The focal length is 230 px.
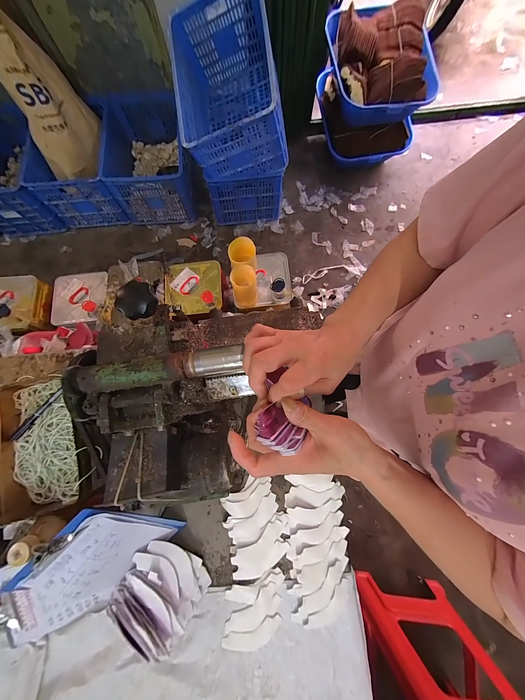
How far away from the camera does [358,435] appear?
0.206 m

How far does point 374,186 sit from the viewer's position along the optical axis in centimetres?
155.3

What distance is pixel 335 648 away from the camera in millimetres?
442

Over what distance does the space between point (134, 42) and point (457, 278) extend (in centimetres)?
184.6

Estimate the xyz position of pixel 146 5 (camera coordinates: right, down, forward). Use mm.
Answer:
(-508, -1513, 1017)

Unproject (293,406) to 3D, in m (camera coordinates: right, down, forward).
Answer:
(0.028, 0.052, 0.212)

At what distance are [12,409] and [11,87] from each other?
5.069ft

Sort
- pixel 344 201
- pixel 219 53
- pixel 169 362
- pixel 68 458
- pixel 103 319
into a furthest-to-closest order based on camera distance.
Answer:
1. pixel 344 201
2. pixel 219 53
3. pixel 103 319
4. pixel 68 458
5. pixel 169 362

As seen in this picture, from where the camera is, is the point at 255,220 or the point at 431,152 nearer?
the point at 255,220

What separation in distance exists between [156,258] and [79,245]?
0.524 m

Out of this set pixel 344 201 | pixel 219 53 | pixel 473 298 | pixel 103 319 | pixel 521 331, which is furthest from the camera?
pixel 344 201

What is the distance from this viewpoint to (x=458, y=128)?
1.773m

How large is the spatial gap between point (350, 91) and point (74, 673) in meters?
2.240

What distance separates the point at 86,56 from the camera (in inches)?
44.61

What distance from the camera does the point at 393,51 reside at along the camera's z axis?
1227mm

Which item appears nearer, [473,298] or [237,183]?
[473,298]

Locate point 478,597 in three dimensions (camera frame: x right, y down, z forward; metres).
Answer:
(0.193, 0.222, 0.207)

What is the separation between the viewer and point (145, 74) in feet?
4.010

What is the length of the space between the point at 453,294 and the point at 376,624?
4.044ft

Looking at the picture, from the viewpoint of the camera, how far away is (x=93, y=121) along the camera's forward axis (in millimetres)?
1256

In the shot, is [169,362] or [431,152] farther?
[431,152]

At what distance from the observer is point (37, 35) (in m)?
1.065

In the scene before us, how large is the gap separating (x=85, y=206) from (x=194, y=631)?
6.012 ft
